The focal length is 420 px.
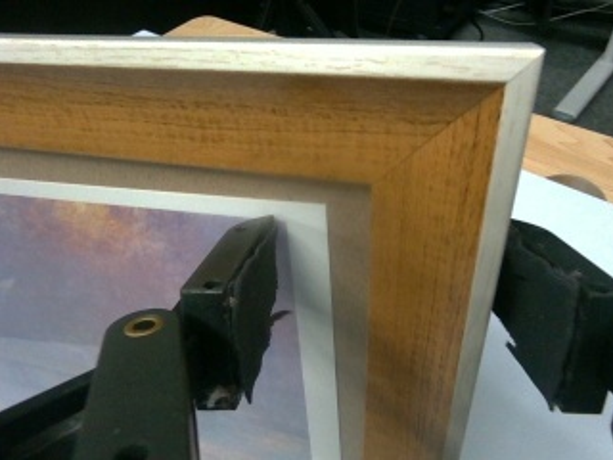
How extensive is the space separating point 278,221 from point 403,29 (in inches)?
68.70

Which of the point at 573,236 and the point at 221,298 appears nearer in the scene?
the point at 221,298

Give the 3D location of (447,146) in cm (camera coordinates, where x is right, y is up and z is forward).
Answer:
(2.3, 1.4, 6.7)

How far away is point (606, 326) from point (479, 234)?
2.5 cm

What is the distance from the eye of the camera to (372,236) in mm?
82

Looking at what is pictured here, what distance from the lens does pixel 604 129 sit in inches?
45.90

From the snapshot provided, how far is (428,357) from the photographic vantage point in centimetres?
8.7

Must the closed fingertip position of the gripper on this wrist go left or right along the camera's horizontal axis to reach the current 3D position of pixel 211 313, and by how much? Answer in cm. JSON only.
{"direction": "left", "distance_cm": 3.4}

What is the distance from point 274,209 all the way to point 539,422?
184 millimetres

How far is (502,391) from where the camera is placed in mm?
204

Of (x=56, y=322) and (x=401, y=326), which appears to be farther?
(x=56, y=322)

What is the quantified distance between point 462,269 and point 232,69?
0.180 feet

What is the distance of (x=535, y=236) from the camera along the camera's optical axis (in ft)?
0.27

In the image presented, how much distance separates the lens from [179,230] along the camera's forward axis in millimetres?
105

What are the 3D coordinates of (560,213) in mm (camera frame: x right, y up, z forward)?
(171, 11, 265)

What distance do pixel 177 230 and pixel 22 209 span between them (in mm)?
50

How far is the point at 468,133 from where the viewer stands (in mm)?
65

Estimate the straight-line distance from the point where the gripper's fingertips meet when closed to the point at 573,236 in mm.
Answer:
209

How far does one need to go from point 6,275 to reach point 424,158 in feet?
0.49

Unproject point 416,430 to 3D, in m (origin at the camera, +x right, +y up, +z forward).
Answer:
(0.026, -0.048, 0.097)

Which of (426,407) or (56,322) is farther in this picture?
(56,322)

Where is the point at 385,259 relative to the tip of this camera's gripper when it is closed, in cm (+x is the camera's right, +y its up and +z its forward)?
(-0.3, 0.0, -2.8)

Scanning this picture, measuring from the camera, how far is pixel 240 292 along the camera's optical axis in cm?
7.3

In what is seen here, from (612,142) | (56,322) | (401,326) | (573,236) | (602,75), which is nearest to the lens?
(401,326)

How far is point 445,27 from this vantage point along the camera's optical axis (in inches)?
64.35

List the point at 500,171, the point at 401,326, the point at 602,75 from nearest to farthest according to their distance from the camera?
the point at 500,171 → the point at 401,326 → the point at 602,75

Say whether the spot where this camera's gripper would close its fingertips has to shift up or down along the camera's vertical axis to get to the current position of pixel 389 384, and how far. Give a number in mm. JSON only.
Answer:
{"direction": "down", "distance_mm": 29}
